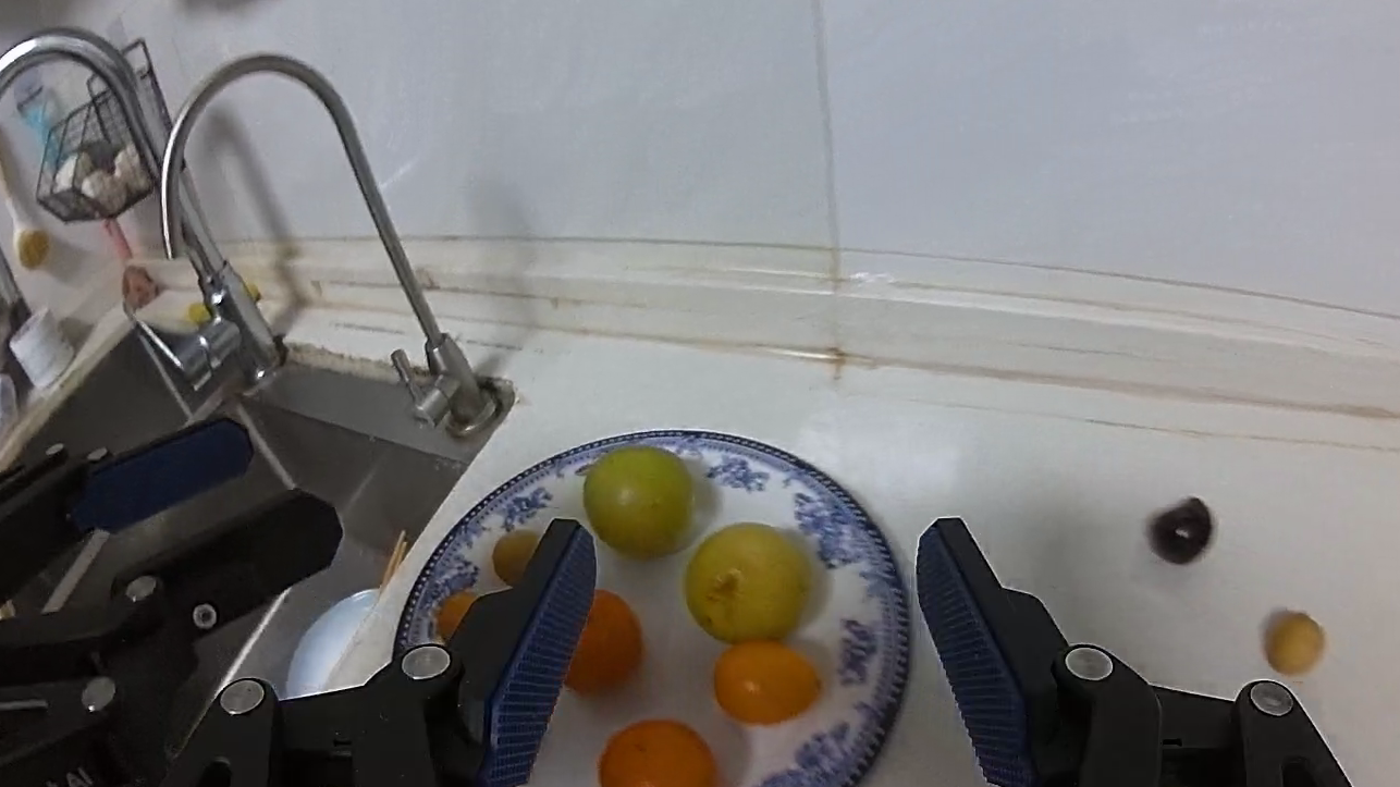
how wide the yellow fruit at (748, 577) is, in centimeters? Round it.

5

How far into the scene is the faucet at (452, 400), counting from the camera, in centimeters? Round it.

38

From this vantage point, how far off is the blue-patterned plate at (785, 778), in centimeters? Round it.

20

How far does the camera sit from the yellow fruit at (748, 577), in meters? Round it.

0.23

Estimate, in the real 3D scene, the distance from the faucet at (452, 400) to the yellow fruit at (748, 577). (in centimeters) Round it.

24

